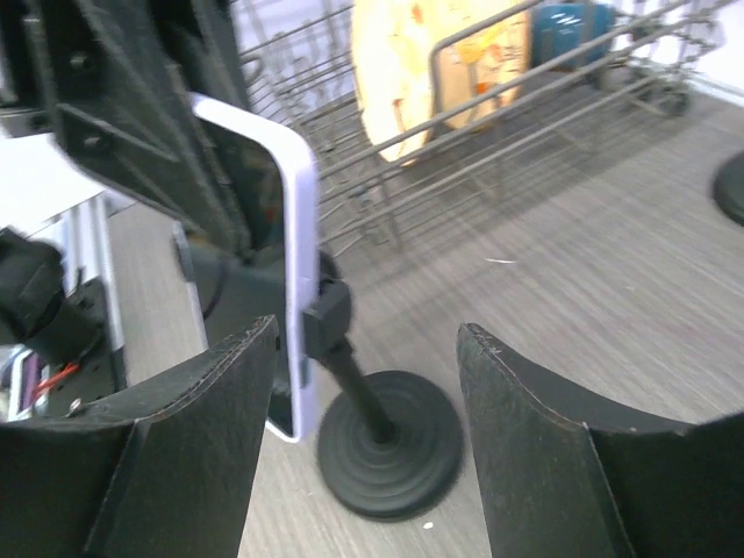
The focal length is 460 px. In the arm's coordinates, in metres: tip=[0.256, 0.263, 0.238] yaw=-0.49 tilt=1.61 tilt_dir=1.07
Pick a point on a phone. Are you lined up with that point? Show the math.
Phone: at (283, 285)
Going straight down, the gripper lands at: (443, 518)
Error right in the image ~ -0.027 m
Error up in the image ~ 0.019 m
Image right, in the arm's axes = (cos(yaw), sin(yaw)) = (cos(-0.49), sin(-0.49)) = (0.882, -0.471)
Image up, in the arm's axes = (-sin(yaw), cos(yaw)) = (0.471, 0.882)
Move = error right * image right + error up * image up = -0.027 * (0.882, -0.471) + 0.019 * (0.471, 0.882) = (-0.015, 0.029) m
Target = tip + move = (0.256, 0.263) + (-0.015, 0.029) = (0.241, 0.292) m
Distance to move = sqrt((-0.015)**2 + 0.029**2) = 0.033 m
Lined up (within 0.02 m)? 0.033 >= 0.02, so no
